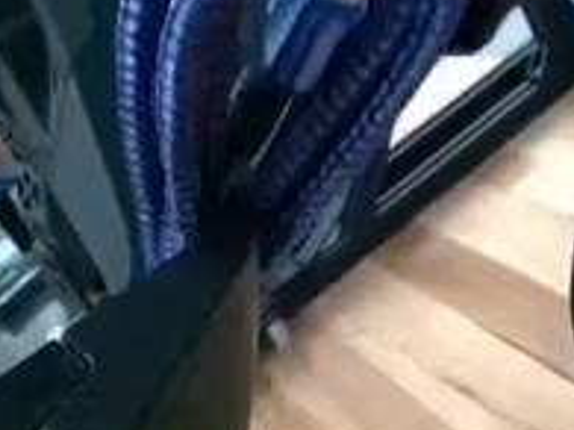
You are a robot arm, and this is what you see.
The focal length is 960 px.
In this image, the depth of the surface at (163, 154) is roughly 11 centimeters.
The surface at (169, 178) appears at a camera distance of 11 centimeters.
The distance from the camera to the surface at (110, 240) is 14 centimeters.
